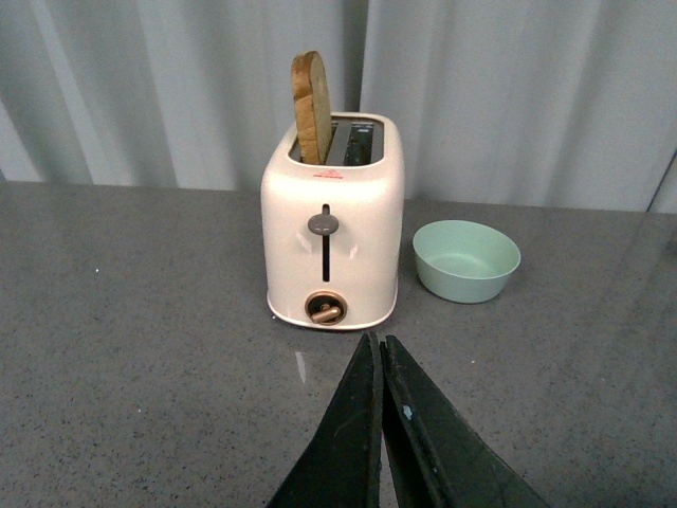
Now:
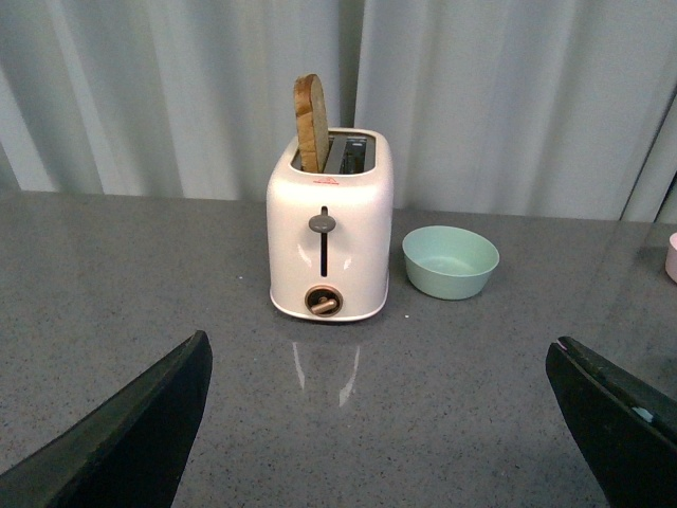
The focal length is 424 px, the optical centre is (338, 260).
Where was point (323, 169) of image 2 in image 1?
[325, 160]
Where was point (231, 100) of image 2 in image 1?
[225, 81]
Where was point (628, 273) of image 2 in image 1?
[660, 272]
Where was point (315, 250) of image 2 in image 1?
[316, 253]
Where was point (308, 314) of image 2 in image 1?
[308, 322]
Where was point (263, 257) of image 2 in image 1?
[261, 254]
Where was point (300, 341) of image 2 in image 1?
[300, 351]
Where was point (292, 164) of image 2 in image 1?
[290, 155]
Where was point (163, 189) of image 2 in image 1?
[156, 179]
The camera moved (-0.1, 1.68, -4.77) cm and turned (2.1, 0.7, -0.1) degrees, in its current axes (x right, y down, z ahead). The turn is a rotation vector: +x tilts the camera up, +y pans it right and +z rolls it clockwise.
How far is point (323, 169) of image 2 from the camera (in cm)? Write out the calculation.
Match in image 1: (325, 160)
Lens distortion: small
Corrected for the turn = (325, 160) rotated by (-2.1, -0.7, 0.1) degrees = (320, 176)
Disparity in y = 176 - 169 = 7 px, too small to triangulate
Depth by eye ≈ 46.7 cm
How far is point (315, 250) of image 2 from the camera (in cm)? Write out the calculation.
Match in image 1: (316, 253)
Lens distortion: small
Corrected for the turn = (316, 253) rotated by (-2.1, -0.7, 0.1) degrees = (311, 268)
Disparity in y = 268 - 250 = 18 px
Pixels from centre = 268 - 260 = 8 px
Depth = (focal length × move down - pixels from centre × move ahead) / disparity = (424 × 1.68 - 8 × (-4.77)) / 18 = (712.32 - (-38.16)) / 18 = 750.48 / 18 = 41.7 cm
